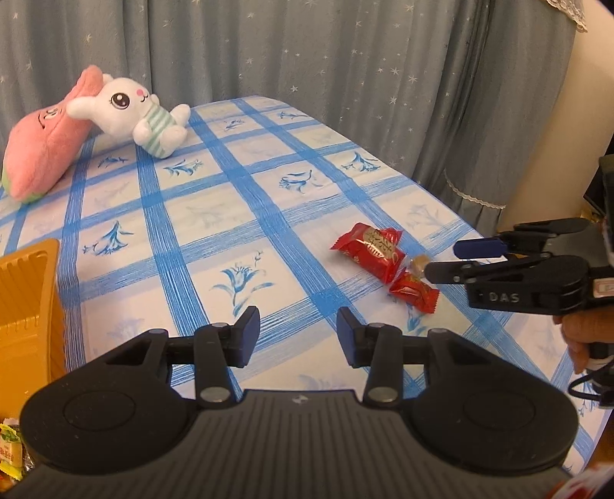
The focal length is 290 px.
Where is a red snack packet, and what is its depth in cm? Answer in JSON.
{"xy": [369, 247], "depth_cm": 25.7}
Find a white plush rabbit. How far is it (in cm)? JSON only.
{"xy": [124, 109], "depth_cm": 30.8}
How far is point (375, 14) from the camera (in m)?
0.688
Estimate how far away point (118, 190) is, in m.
0.338
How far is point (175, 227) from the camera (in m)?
0.295
